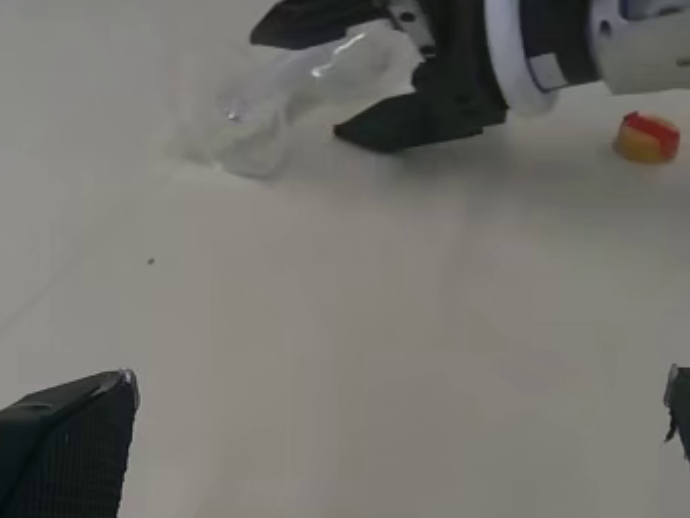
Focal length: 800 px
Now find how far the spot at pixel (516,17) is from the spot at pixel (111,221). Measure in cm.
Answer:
19.1 cm
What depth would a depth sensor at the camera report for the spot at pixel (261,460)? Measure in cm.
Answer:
24.1 cm
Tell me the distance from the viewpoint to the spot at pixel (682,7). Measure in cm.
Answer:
27.2 cm
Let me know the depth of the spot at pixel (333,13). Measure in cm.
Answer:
34.8 cm
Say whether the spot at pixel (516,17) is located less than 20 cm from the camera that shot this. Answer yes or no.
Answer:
no
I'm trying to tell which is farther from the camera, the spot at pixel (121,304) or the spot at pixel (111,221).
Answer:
the spot at pixel (111,221)
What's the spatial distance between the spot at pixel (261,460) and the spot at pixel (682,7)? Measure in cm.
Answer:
20.4 cm
